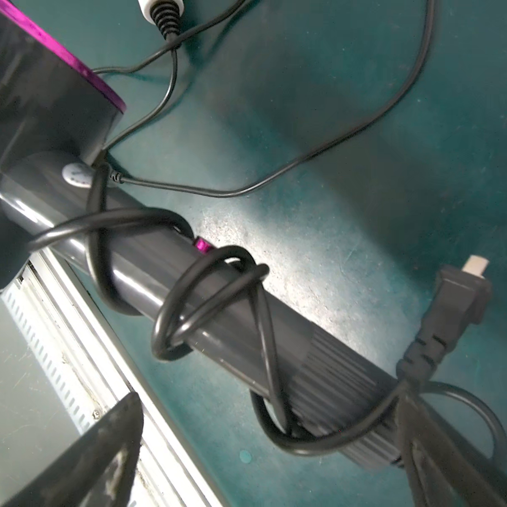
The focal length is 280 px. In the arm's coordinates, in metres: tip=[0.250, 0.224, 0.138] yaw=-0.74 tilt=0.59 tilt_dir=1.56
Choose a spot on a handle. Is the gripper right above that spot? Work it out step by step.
Handle: pixel (289, 351)
Where the gripper would land: (273, 400)
Error right in the image ≈ 0.004 m
Error up in the image ≈ 0.015 m
Image right, in the arm's axes = (cos(yaw), sin(yaw)) = (cos(-0.74), sin(-0.74)) = (0.738, -0.674)
Image up, in the arm's axes = (-sin(yaw), cos(yaw)) = (0.674, 0.738)
Move = error right * image right + error up * image up = 0.004 * (0.738, -0.674) + 0.015 * (0.674, 0.738) = (0.013, 0.008) m
Target = tip + move = (0.250, 0.224) + (0.013, 0.008) = (0.263, 0.232) m
Distance to move = sqrt(0.013^2 + 0.008^2) = 0.015 m
Lined up (within 0.02 m)? 0.015 < 0.02, so yes
